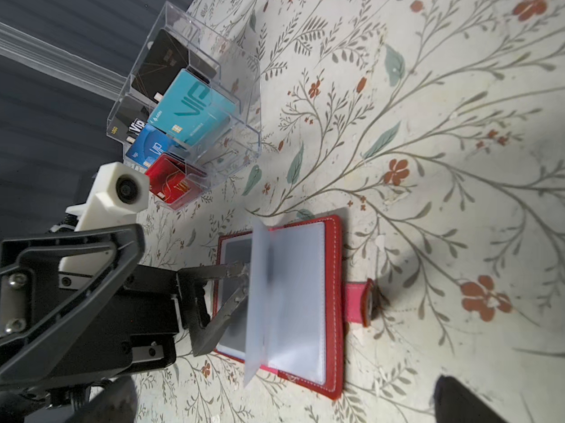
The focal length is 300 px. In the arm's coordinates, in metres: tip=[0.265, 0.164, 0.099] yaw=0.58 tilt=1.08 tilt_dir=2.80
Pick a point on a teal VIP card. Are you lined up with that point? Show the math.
Teal VIP card: at (193, 110)
Going straight down, the gripper lands at: (416, 368)
Error right in the picture ≈ -0.167 m
Error up in the picture ≈ 0.207 m
Picture right, in the arm's axes = (cos(yaw), sin(yaw)) = (cos(0.58), sin(0.58)) = (0.836, 0.548)
Picture up, in the arm's axes = (-sin(yaw), cos(yaw)) = (-0.548, 0.836)
Move = error right × picture right + error up × picture up = -0.167 × (0.836, 0.548) + 0.207 × (-0.548, 0.836) = (-0.253, 0.082) m
Target = tip + move = (0.265, 0.164) + (-0.253, 0.082) = (0.012, 0.246) m
Length of the move = √((-0.253)² + 0.082²) = 0.266 m
Lined up (within 0.02 m)? 0.266 ≥ 0.02, so no
